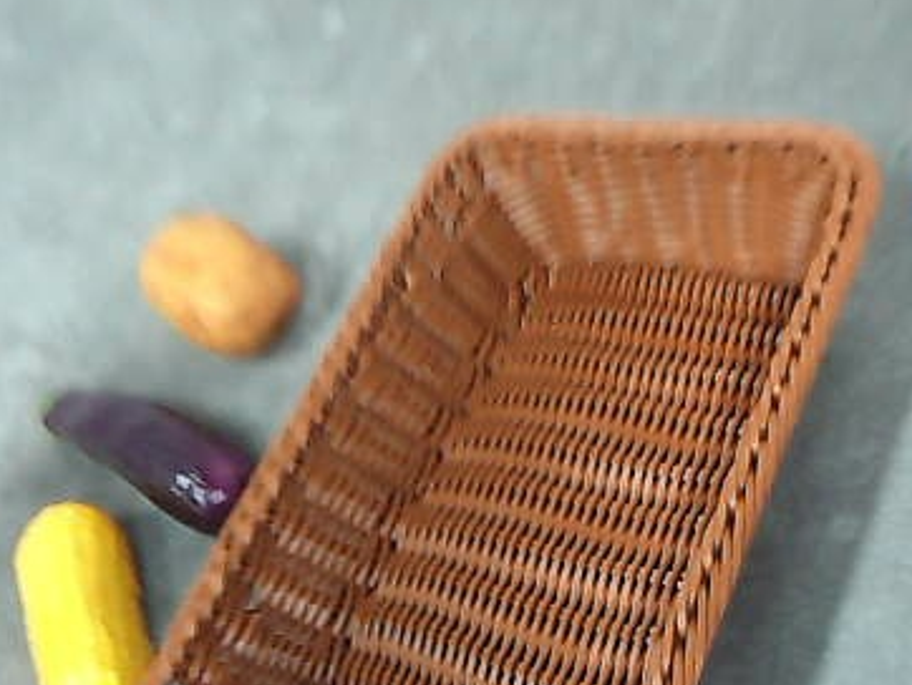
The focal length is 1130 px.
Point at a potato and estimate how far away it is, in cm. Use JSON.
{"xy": [207, 275], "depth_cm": 51.5}
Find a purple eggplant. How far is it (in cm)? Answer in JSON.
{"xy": [192, 472], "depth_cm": 48.2}
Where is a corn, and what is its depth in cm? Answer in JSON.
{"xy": [74, 555], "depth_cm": 48.2}
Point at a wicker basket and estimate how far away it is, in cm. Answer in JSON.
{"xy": [449, 618], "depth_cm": 42.7}
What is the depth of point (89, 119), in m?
0.70
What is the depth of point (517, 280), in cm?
49.4
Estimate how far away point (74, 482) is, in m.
0.56
